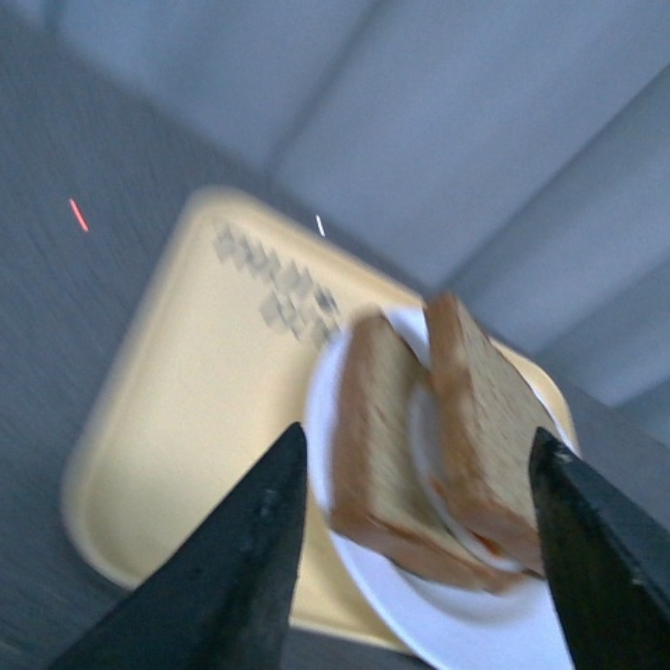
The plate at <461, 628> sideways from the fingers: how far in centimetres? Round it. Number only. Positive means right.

4

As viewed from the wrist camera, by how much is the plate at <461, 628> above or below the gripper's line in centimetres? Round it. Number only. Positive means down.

18

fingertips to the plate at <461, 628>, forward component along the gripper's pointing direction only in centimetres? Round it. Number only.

8

